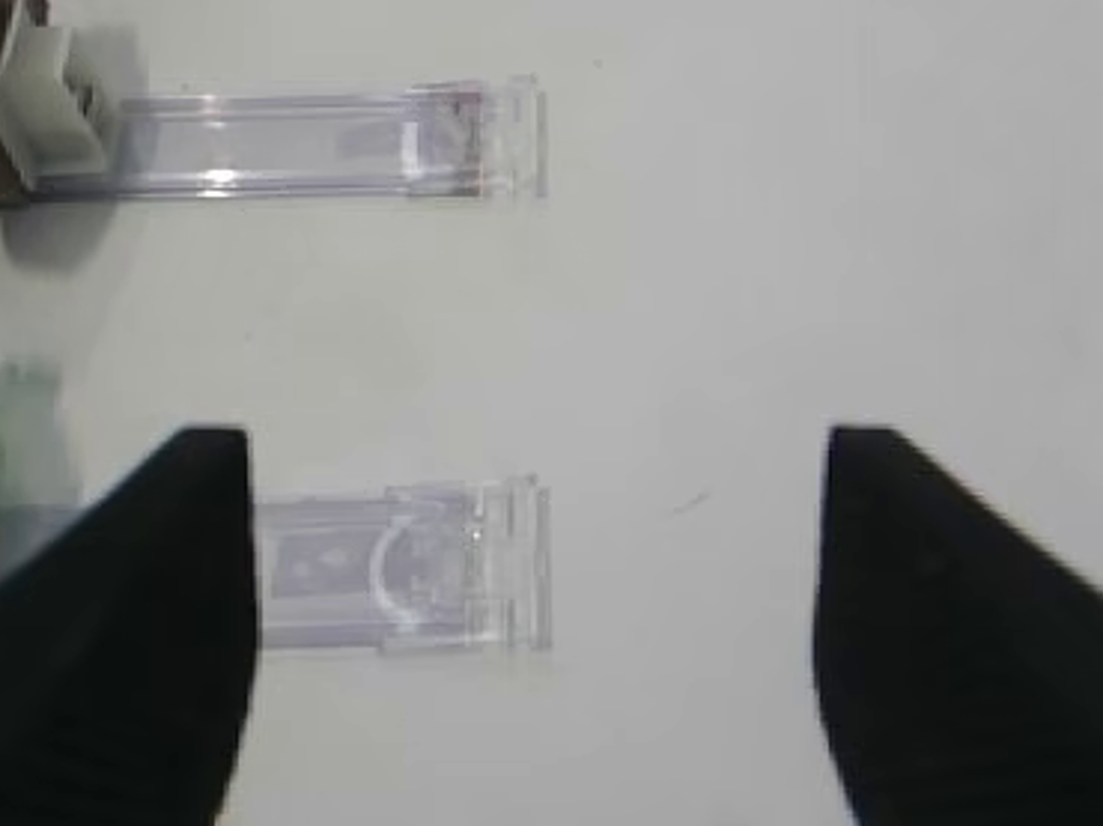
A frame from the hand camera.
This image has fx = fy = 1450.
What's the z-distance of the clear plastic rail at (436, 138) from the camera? 41.0cm
